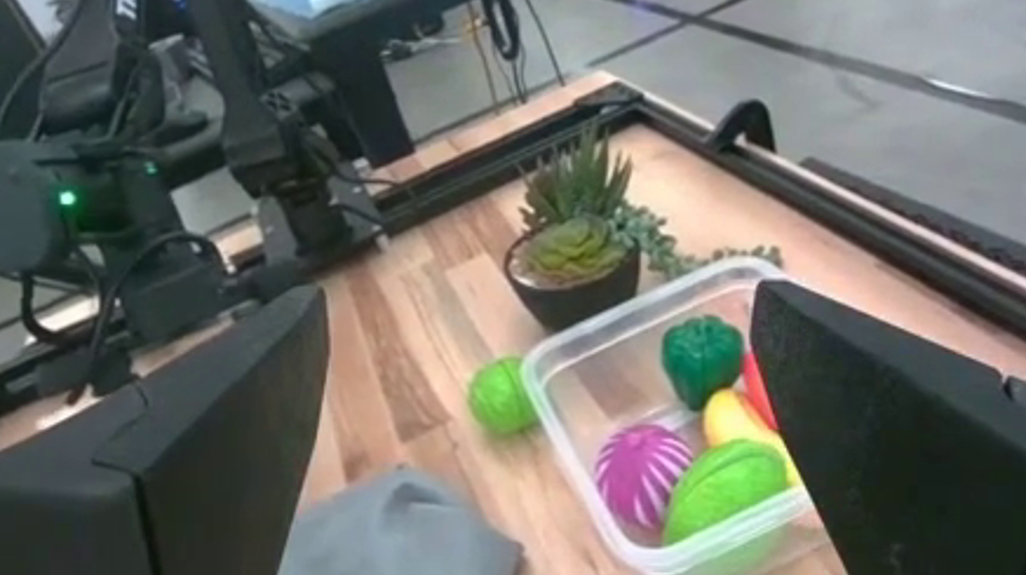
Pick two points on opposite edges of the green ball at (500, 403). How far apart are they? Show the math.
Physical span ≈ 4.5 cm
Edges: (489, 365), (509, 432)
Span in pixels = √((509 − 489)² + (432 − 365)²) = 70 px
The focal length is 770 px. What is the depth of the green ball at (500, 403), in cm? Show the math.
Distance from the camera = focal length × physical span ÷ span in pixels = 770 × 4.5 ÷ 70 = 49.5 cm
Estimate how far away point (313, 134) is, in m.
0.748
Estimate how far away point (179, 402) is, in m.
0.070
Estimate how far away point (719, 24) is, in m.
3.273
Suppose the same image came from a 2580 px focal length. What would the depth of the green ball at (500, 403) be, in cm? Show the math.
Distance from the camera = focal length × physical span ÷ span in pixels = 2580 × 4.5 ÷ 70 = 165.9 cm
